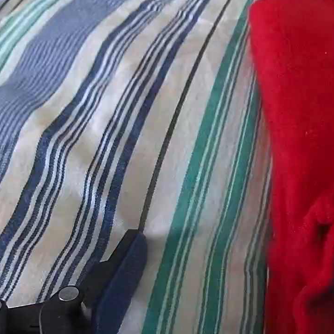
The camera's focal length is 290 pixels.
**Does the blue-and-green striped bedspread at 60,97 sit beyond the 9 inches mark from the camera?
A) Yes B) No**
B

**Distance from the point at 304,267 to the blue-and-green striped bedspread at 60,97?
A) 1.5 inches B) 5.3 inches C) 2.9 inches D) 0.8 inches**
B

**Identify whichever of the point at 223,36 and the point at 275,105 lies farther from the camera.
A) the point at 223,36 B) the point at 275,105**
A

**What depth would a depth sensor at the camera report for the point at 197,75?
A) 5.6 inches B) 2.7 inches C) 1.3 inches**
A

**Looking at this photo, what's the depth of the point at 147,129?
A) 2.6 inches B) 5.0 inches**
B

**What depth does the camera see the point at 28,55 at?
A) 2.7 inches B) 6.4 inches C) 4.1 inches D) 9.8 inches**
B

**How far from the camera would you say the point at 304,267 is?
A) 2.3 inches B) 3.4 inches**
B

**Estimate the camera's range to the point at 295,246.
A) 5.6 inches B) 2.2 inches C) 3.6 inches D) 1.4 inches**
C

